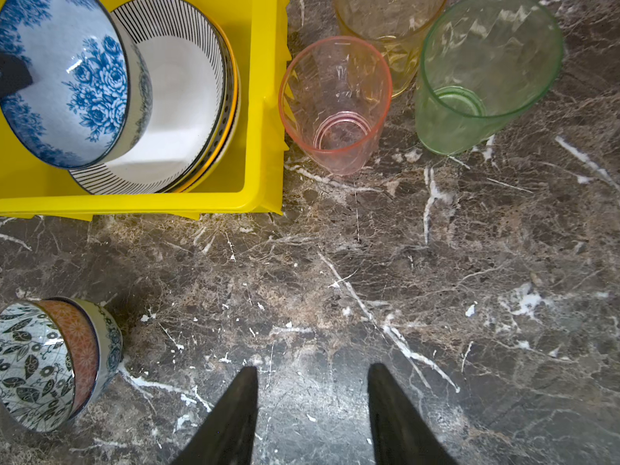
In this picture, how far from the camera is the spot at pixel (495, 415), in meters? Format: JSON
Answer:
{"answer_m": 0.226}
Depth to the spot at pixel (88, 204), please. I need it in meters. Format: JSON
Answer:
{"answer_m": 0.218}
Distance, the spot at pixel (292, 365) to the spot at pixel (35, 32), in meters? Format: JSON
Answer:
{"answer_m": 0.334}
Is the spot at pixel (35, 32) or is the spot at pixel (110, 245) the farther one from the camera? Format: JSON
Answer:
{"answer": "spot at pixel (110, 245)"}
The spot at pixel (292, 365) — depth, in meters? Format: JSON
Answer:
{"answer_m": 0.268}
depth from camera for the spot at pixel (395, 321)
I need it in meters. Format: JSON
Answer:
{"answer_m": 0.251}
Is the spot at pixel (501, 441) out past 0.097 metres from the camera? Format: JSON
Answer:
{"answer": true}
